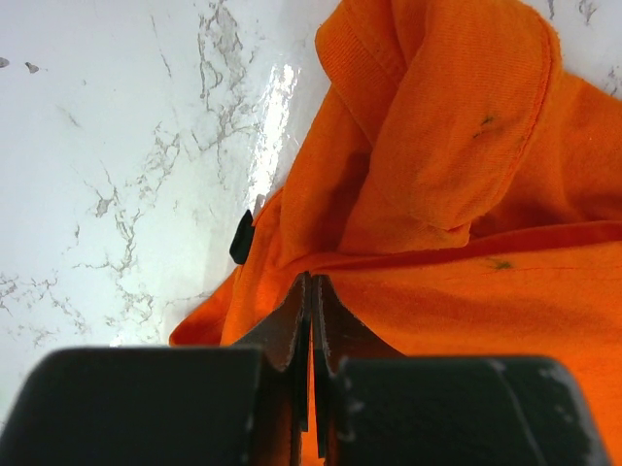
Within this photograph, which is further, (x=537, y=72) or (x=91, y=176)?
(x=91, y=176)

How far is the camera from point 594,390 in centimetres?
18.8

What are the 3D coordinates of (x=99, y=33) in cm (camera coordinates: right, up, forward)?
(-8.2, 7.7, 14.3)

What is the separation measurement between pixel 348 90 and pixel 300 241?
0.061 metres

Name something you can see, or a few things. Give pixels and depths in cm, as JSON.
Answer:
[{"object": "orange fabric", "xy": [457, 194], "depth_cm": 10.5}]

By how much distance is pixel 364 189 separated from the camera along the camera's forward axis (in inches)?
5.43

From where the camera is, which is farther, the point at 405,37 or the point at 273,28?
the point at 273,28

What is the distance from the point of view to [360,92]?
0.120 meters

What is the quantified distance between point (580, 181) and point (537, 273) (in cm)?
3.7

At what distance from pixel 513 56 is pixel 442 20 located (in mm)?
20

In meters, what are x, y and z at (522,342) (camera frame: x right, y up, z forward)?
(0.087, -0.045, 0.160)

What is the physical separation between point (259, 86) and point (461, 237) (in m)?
0.093

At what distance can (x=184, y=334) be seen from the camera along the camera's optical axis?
0.190m

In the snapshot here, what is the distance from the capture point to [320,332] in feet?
0.290

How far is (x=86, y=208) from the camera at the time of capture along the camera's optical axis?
177 mm

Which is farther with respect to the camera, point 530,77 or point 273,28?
point 273,28

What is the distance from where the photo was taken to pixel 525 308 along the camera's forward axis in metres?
0.153

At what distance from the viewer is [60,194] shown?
176 millimetres
